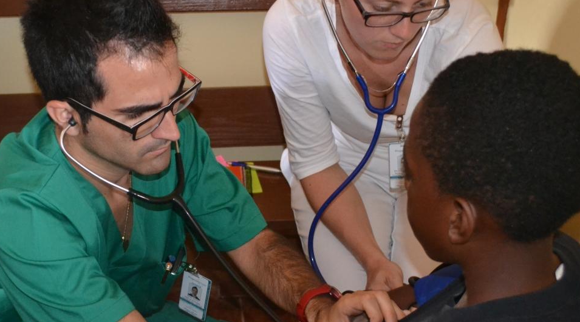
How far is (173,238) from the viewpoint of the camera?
1.64m

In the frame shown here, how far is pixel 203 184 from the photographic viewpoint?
1569mm

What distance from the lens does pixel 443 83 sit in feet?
3.34

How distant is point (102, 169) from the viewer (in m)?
1.40

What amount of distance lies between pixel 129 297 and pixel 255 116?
1024 millimetres

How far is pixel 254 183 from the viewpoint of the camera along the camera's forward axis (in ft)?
7.62

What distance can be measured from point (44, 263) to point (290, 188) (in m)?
1.08

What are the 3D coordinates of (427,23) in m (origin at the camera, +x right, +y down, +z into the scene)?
(0.32, -0.32, 1.65)

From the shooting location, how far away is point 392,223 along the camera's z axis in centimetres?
197

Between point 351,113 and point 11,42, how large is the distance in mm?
1266

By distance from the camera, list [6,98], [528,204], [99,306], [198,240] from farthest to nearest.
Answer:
[6,98], [198,240], [99,306], [528,204]

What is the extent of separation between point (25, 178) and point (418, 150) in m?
0.70

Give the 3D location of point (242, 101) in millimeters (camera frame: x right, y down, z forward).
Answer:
(-165, -206, 2440)

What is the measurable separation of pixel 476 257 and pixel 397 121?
78 cm

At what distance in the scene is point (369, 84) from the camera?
5.91 ft

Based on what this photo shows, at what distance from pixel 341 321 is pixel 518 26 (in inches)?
60.3

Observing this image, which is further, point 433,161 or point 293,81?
point 293,81

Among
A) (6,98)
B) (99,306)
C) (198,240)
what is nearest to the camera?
(99,306)

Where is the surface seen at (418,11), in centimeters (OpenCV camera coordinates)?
(27, -32, 152)

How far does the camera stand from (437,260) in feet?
3.75

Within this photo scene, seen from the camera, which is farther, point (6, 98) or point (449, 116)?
point (6, 98)

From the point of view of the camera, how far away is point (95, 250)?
4.41 feet

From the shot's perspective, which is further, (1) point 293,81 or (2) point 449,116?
(1) point 293,81
